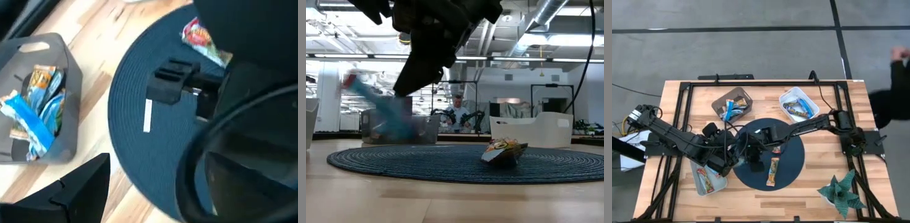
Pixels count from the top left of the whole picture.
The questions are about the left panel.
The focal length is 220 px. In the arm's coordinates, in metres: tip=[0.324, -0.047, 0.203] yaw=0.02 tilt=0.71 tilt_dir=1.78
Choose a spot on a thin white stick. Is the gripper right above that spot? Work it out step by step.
Thin white stick: at (147, 114)
Going straight down, the gripper lands at: (170, 190)
Error right in the image ≈ -0.031 m
Error up in the image ≈ 0.115 m
Image right, in the arm's axes = (cos(yaw), sin(yaw)) = (cos(0.02), sin(0.02)) = (1.000, 0.020)
Image up, in the arm's axes = (-sin(yaw), cos(yaw)) = (-0.020, 1.000)
Move = error right * image right + error up * image up = -0.031 * (1.000, 0.020) + 0.115 * (-0.020, 1.000) = (-0.033, 0.114) m
Target = tip + move = (0.324, -0.047) + (-0.033, 0.114) = (0.291, 0.067) m
Length of the move = sqrt((-0.033)^2 + 0.114^2) = 0.119 m
Lined up (within 0.02 m)? 0.119 >= 0.02, so no
